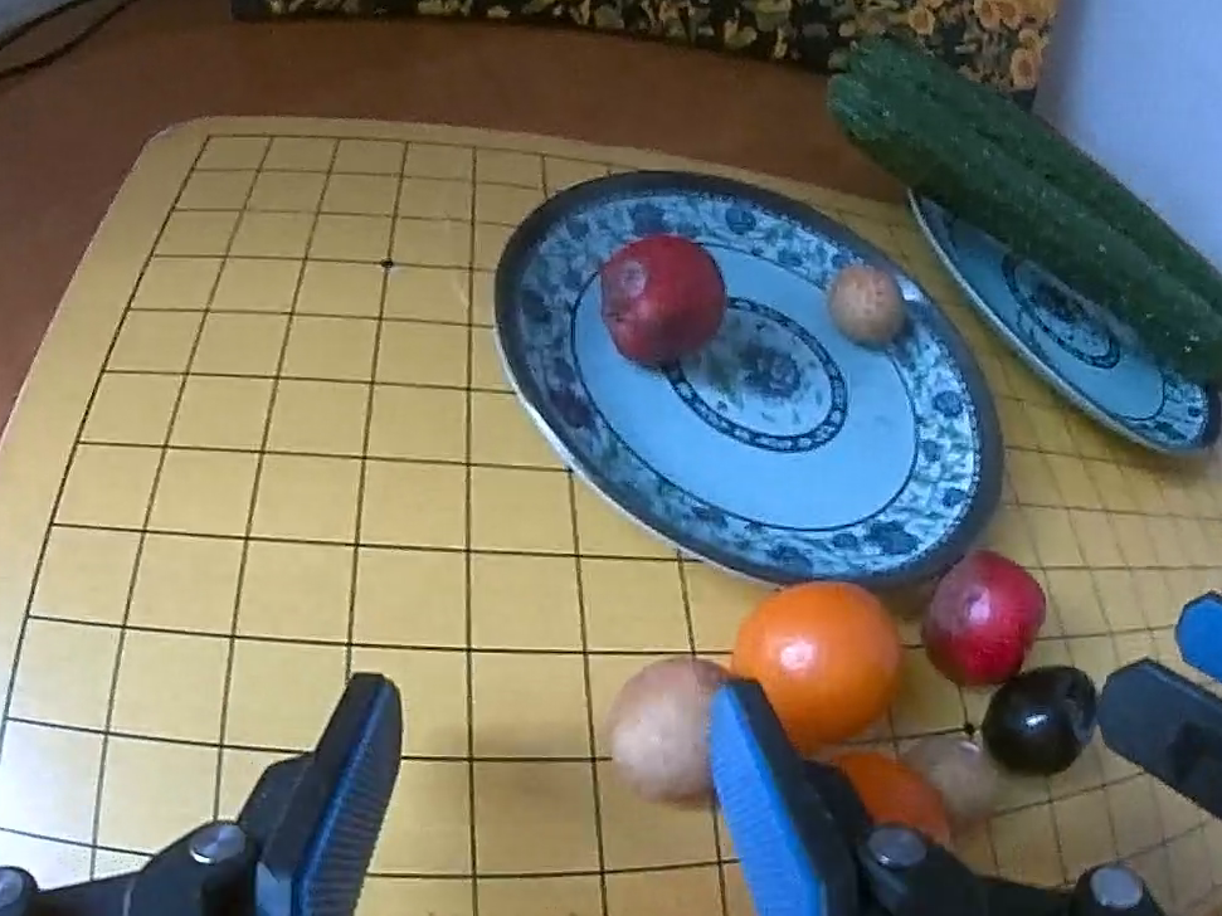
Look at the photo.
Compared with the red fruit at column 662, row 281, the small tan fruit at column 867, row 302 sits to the right in the photo.
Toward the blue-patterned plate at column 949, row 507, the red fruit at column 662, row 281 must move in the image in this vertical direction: down.
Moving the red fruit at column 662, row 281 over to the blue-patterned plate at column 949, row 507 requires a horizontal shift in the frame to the right.
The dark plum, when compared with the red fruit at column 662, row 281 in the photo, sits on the right.
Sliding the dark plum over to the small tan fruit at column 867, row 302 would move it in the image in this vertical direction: up.
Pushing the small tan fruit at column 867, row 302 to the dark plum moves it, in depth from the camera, closer
